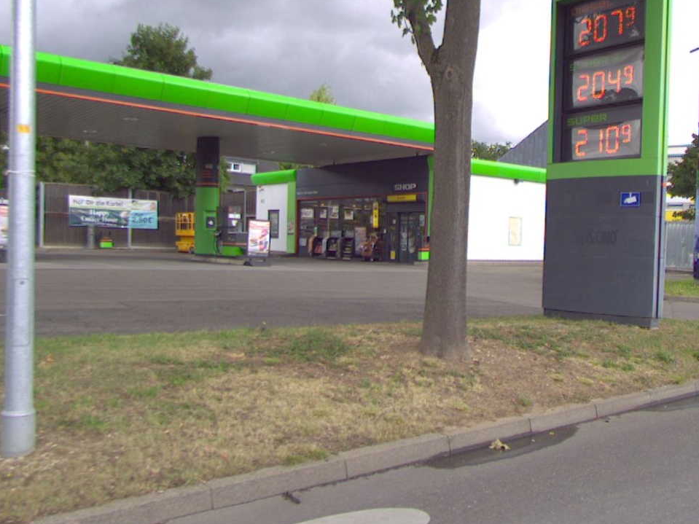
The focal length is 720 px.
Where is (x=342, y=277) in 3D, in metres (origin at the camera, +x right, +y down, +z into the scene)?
(-0.16, 0.40, 19.47)

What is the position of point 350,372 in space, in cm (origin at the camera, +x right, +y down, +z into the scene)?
(2, 104, 707)

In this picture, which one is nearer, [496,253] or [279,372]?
[279,372]

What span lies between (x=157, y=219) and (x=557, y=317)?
35935mm

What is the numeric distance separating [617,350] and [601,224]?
3.01 m

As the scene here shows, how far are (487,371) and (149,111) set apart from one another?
60.0ft

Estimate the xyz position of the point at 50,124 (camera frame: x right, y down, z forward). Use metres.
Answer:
(-10.49, -4.68, 26.32)

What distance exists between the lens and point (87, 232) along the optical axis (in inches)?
1616

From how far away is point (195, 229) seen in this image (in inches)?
1091

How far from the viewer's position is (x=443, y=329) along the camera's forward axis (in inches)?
299

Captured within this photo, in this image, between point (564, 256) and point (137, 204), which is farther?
point (137, 204)

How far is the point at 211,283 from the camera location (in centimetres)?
1577

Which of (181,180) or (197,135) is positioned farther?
(181,180)

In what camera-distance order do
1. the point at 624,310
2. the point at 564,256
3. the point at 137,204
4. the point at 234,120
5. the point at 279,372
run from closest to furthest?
the point at 279,372 → the point at 624,310 → the point at 564,256 → the point at 234,120 → the point at 137,204

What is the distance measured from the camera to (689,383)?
789cm

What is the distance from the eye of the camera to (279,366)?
719 centimetres

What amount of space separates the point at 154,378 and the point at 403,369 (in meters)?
2.33

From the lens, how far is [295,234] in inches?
1463

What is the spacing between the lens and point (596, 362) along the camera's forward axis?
803 centimetres

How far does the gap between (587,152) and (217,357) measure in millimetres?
7296

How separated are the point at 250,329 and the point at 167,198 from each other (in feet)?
121

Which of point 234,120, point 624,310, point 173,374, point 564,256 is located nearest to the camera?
point 173,374

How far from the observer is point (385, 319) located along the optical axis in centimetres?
1071
